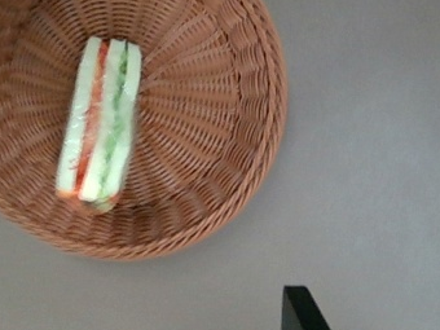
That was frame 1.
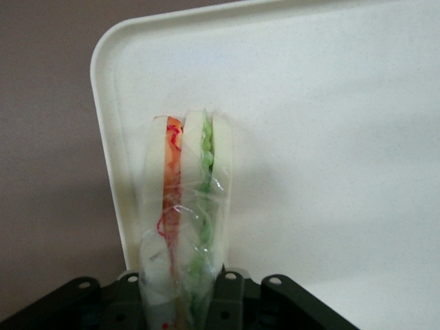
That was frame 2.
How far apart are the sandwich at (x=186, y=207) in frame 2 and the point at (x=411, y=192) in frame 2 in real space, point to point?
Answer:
16.2 centimetres
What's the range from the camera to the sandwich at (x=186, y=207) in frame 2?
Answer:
12.6 centimetres
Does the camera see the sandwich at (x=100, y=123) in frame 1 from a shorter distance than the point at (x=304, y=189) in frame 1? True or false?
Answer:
true
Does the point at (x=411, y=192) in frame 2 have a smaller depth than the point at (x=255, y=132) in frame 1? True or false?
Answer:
true
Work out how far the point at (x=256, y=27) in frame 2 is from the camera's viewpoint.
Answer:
17.7 centimetres
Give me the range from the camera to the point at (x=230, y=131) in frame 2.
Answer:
17.5 centimetres
